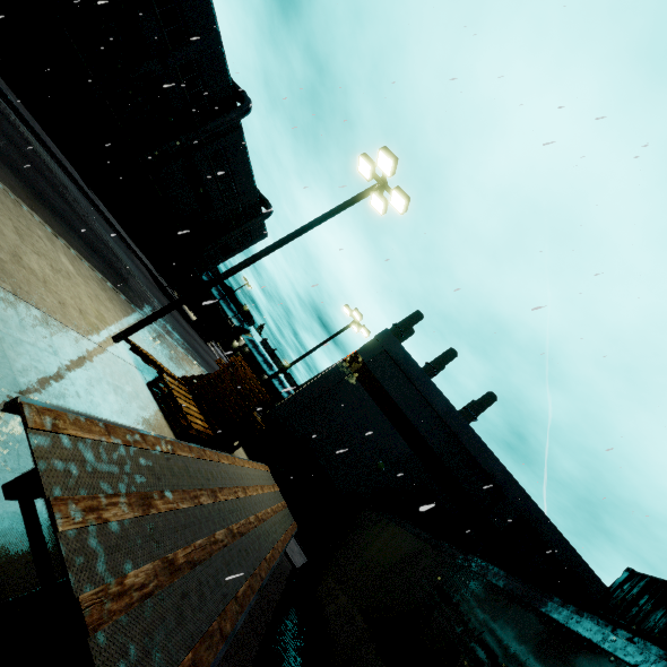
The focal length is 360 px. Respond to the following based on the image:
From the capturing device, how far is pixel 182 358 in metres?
19.6

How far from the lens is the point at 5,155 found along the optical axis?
1300cm

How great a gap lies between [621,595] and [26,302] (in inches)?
578

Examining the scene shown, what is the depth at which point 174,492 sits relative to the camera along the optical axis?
366 centimetres

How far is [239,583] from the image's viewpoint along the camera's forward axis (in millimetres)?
4043

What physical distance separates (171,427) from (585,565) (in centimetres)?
2050

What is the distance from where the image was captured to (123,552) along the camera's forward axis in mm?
2394

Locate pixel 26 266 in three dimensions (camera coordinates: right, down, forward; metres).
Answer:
(-6.61, -1.44, 7.72)

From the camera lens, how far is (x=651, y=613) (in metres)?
7.85

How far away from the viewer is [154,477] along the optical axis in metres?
3.43

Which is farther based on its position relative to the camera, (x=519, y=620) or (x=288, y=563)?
(x=288, y=563)

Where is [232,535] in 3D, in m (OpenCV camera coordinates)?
(-1.33, 2.67, 4.67)

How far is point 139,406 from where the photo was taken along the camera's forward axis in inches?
346

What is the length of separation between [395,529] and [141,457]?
7.21 m

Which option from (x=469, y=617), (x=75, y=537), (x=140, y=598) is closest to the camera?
(x=75, y=537)

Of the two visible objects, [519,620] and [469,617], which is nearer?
[519,620]

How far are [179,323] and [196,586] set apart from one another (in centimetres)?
3180

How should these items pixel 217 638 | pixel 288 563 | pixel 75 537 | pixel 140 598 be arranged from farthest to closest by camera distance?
1. pixel 288 563
2. pixel 217 638
3. pixel 140 598
4. pixel 75 537

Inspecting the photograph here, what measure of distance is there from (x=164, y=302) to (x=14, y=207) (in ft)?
77.3

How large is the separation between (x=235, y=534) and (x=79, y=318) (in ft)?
22.9

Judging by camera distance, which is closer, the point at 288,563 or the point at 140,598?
the point at 140,598

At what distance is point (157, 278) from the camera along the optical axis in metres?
37.9

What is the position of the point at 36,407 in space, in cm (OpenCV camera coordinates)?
(-194, 49, 231)
